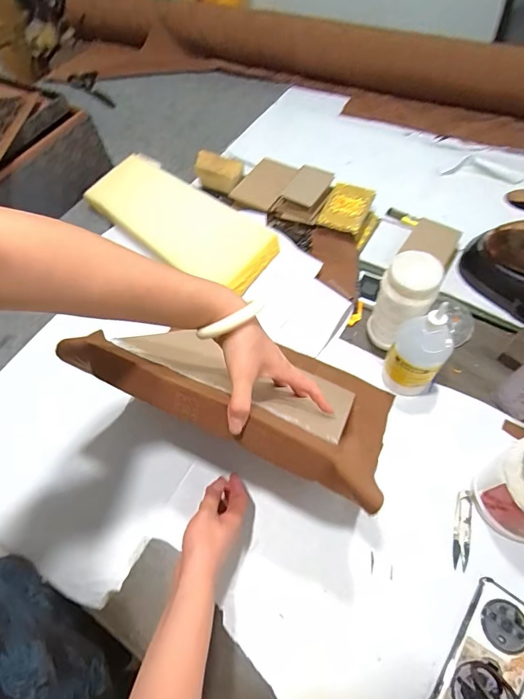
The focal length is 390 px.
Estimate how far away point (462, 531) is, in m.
0.559
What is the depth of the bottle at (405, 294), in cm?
63.3
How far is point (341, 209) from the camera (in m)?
0.787
